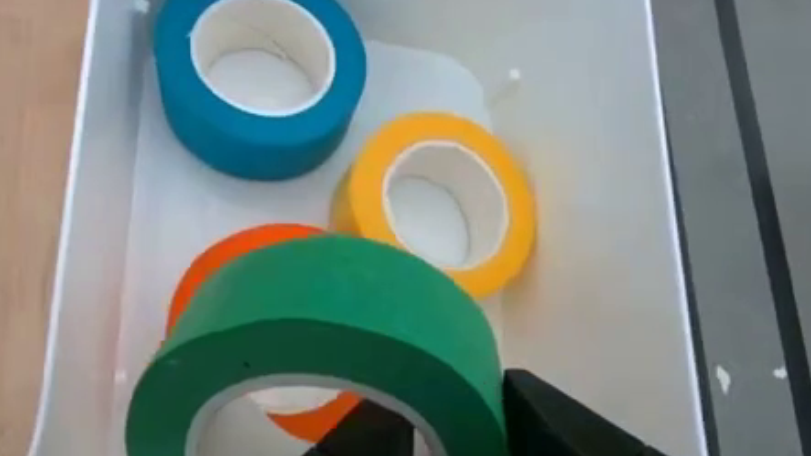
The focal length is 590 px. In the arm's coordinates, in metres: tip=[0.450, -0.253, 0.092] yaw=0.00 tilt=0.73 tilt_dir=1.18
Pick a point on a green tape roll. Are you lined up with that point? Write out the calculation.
Green tape roll: pixel (324, 310)
Spot straight below the gripper: (453, 392)
Offset right in the picture ~ -0.029 m
Offset up in the picture ~ 0.007 m
Picture right, in the arm's axes = (cos(yaw), sin(yaw)) = (cos(0.00), sin(0.00)) = (1.000, 0.000)
Picture up, in the arm's axes = (-sin(yaw), cos(yaw)) = (0.000, 1.000)
Move = offset right * picture right + offset up * picture up = -0.029 * (1.000, 0.000) + 0.007 * (0.000, 1.000) = (-0.029, 0.007) m
Goal = tip + move = (0.450, -0.253) + (-0.029, 0.007) = (0.421, -0.246) m
Length of the move = sqrt((-0.029)**2 + 0.007**2) = 0.030 m
Lined up (within 0.02 m)? 0.030 >= 0.02, so no
